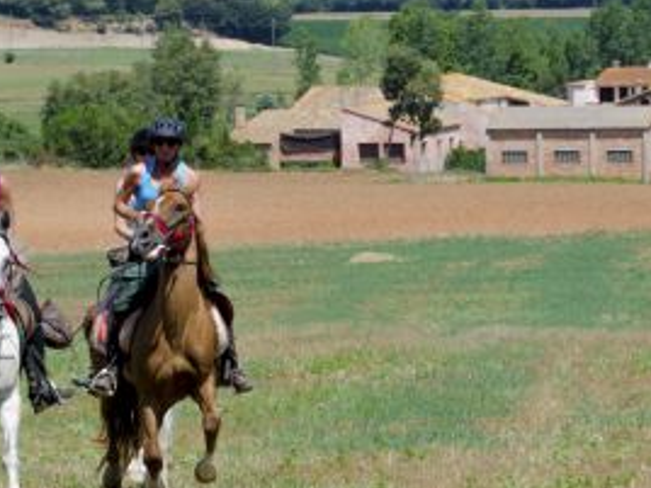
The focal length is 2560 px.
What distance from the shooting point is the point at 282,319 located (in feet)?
158

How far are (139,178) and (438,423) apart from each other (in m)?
9.50

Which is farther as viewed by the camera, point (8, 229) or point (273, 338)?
point (273, 338)

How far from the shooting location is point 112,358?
18.2 metres

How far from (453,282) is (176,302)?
42.2m

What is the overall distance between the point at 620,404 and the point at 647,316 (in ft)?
57.0

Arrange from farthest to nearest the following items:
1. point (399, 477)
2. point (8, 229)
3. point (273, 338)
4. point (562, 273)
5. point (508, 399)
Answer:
point (562, 273) > point (273, 338) > point (508, 399) > point (399, 477) > point (8, 229)

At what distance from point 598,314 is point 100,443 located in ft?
93.1

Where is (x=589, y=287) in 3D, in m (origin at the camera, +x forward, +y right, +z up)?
(56.13, 5.76, -0.95)

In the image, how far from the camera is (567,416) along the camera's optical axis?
90.2 ft

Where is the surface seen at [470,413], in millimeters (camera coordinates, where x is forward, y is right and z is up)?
(28016, 1573, -1849)

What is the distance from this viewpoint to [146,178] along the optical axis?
17956 millimetres

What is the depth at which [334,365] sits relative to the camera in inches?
1388

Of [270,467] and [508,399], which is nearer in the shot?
[270,467]

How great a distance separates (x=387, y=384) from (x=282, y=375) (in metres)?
2.09

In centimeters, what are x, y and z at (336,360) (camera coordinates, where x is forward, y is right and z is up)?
(3591, 15, -163)

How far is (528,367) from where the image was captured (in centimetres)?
3452

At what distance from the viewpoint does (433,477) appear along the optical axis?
20.3 m

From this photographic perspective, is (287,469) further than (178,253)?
Yes

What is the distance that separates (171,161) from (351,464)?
4.69 m

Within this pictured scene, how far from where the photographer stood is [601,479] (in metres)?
20.0

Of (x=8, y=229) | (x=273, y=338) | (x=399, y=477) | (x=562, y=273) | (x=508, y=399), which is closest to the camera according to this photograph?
(x=8, y=229)

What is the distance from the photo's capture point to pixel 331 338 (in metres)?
41.6
